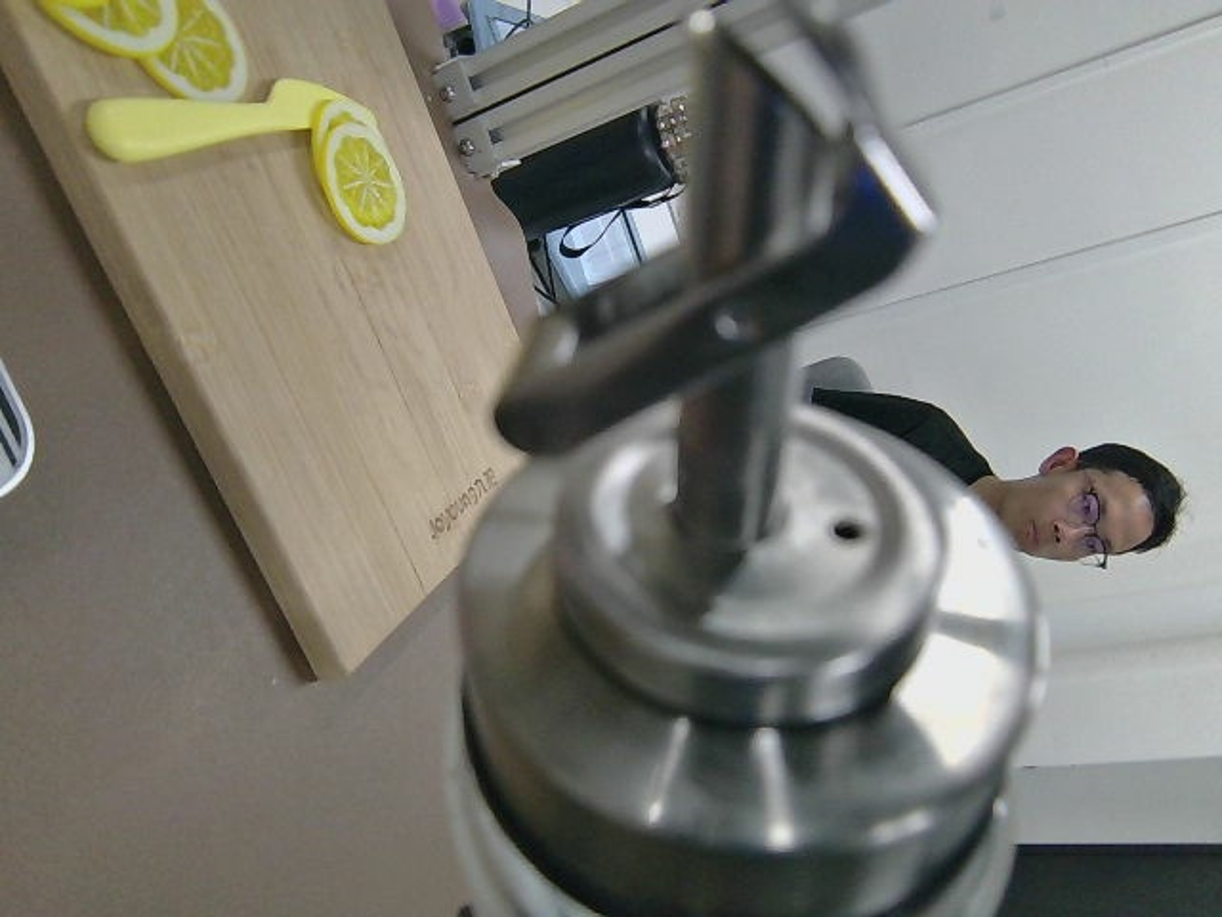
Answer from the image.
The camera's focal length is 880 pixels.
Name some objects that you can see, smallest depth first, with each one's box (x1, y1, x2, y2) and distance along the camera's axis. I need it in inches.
white plastic object: [0, 361, 34, 497], 10.2 in
yellow knife: [86, 78, 351, 162], 12.2 in
lemon slice: [139, 0, 248, 101], 14.0 in
wooden cutting board: [0, 0, 517, 676], 15.3 in
lemon slice: [311, 99, 376, 178], 16.1 in
lemon slice: [319, 120, 407, 245], 16.6 in
black cylinder: [493, 105, 676, 239], 26.4 in

